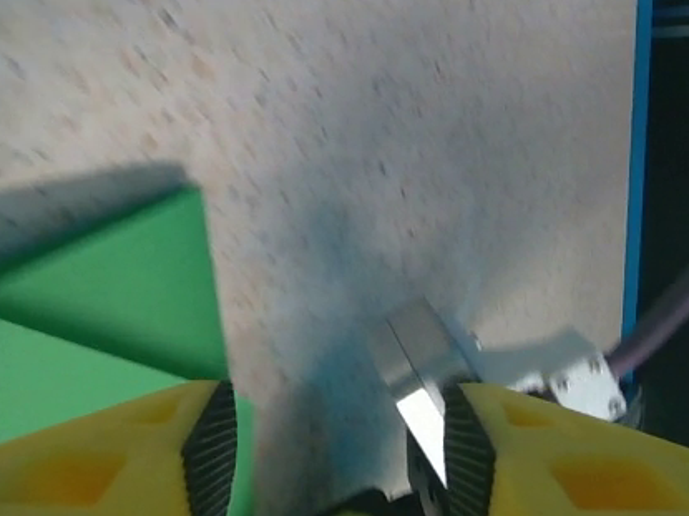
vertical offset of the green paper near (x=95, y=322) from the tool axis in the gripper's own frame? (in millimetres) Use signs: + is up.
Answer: -28
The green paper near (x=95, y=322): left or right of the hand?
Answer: left
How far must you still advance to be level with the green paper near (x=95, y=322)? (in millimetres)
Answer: 53
